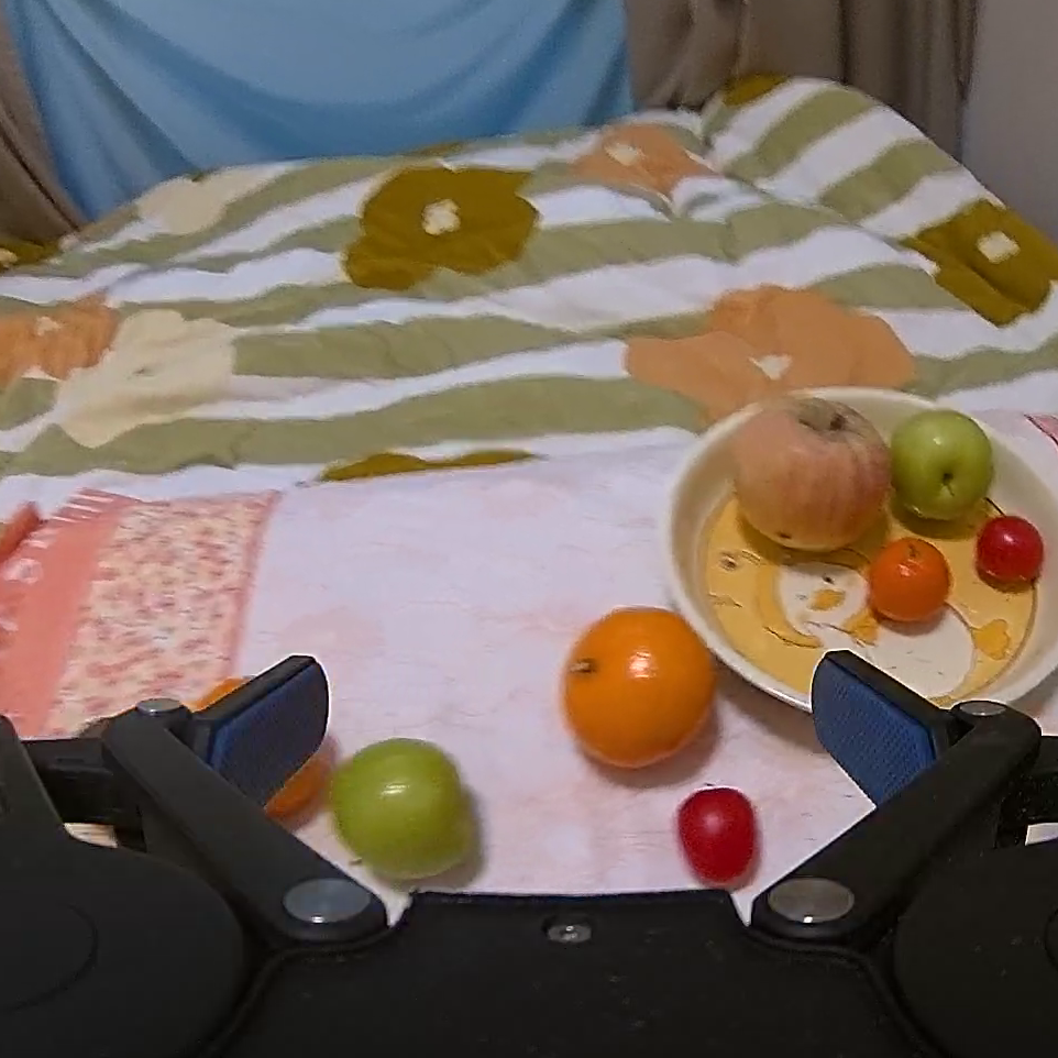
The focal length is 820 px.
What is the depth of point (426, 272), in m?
0.946
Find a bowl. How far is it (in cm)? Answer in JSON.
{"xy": [703, 482], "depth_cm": 39.1}
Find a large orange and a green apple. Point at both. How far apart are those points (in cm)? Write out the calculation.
Large orange: pixel (636, 690), depth ≈ 28.6 cm
Green apple: pixel (397, 800), depth ≈ 26.2 cm
Gap in the image plane ≈ 8.9 cm
Depth gap = 28.6 − 26.2 = 2.4 cm
Total distance = √(gap in the image plane² + depth gap²) = √(8.9² + 2.4²) = 9.2 cm
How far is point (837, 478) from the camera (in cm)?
33.1
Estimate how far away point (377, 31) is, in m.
1.317
